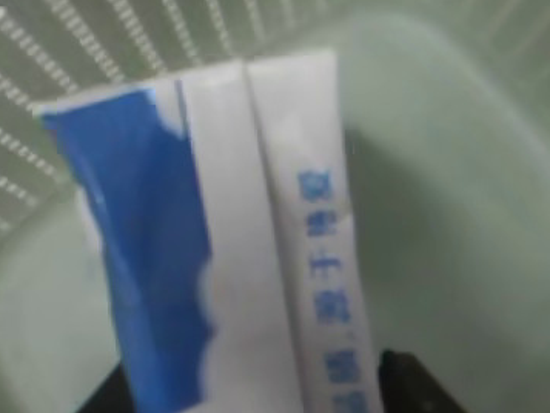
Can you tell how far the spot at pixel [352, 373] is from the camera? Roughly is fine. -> 4 inches.
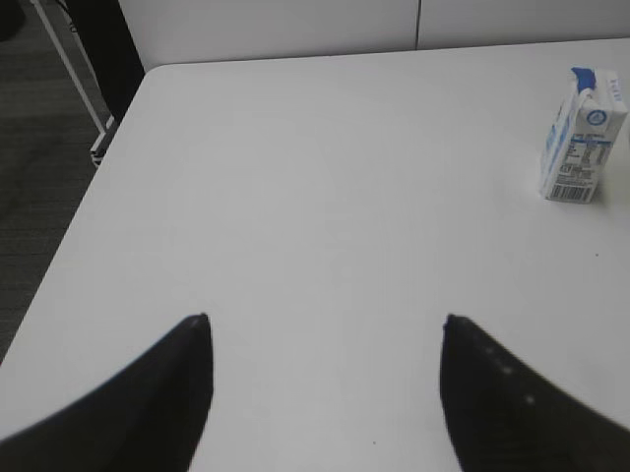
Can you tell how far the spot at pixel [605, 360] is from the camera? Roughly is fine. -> 14 inches.
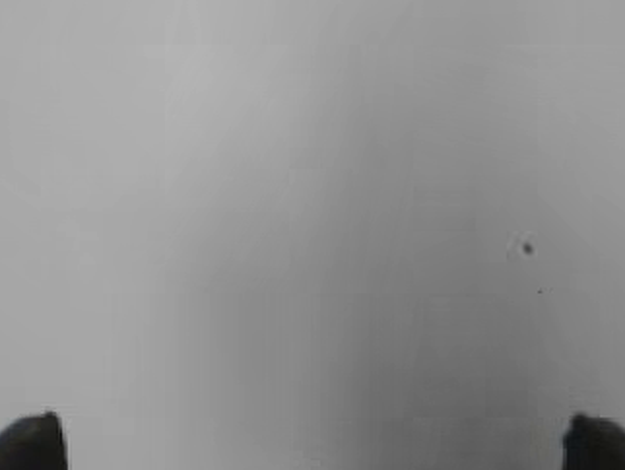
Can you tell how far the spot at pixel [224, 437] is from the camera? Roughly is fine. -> 12 inches.
